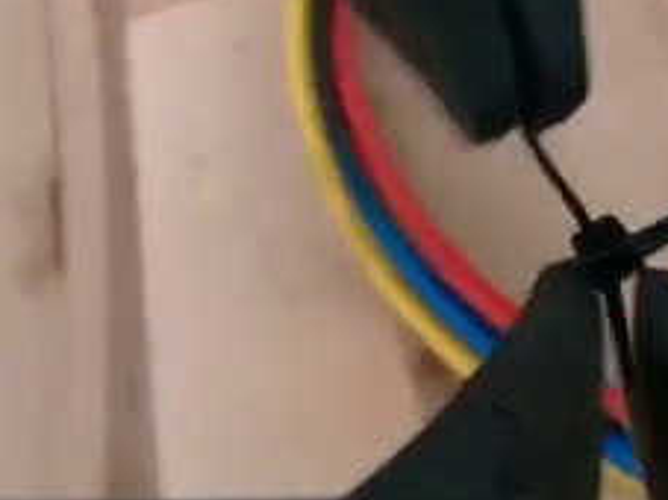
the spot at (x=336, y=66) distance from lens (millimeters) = 205
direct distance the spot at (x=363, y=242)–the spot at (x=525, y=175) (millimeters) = 35
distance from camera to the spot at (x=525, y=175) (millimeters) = 188
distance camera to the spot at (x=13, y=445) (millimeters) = 197
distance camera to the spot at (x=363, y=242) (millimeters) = 183
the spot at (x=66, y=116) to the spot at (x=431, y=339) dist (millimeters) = 112
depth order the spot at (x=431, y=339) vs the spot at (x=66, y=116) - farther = spot at (x=66, y=116)
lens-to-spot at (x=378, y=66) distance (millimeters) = 213
